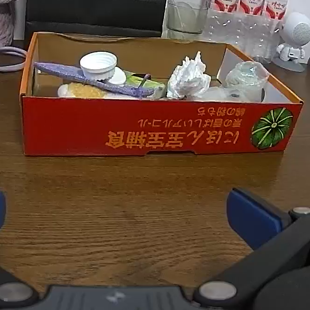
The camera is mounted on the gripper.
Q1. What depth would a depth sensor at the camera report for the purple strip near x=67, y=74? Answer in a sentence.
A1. The range from the camera to the purple strip near x=67, y=74 is 388 mm.

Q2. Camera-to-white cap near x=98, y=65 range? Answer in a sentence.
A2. The distance between the lens and the white cap near x=98, y=65 is 390 mm.

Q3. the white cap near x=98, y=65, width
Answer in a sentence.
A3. The true width of the white cap near x=98, y=65 is 40 mm.

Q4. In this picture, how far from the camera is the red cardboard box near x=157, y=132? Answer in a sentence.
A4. In camera coordinates, the red cardboard box near x=157, y=132 has a depth of 372 mm.

